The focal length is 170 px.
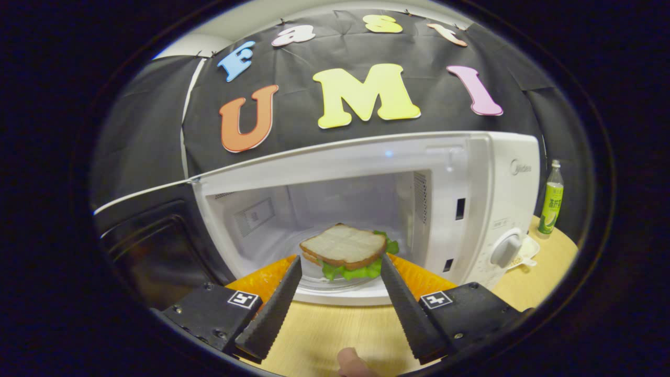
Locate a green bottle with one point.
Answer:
[550, 200]

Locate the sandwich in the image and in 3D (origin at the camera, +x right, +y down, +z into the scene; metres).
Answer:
(345, 250), at (0.014, 0.109, 0.259)

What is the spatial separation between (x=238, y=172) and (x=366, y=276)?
0.233m

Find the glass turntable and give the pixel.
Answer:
[335, 281]

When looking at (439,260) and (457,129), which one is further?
(457,129)

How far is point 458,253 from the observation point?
0.455ft

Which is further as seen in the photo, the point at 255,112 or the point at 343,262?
the point at 255,112

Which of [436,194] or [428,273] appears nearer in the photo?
[428,273]

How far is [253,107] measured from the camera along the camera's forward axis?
20.39 inches

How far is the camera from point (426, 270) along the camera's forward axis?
100 mm

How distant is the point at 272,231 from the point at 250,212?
0.308 feet

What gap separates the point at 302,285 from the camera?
23.2 centimetres

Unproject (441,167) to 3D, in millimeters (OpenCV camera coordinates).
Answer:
(92, -24, 126)

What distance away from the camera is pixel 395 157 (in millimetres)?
130

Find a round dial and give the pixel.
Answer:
(505, 250)

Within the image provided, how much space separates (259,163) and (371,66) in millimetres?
576

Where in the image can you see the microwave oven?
(487, 199)

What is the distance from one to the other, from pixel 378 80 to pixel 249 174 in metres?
0.540

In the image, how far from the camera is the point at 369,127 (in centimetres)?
47.8

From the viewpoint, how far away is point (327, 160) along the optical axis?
14.1 centimetres

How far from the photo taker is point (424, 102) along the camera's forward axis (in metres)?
0.425

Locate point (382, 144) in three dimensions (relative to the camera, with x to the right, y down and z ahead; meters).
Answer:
(0.037, -0.044, 0.129)
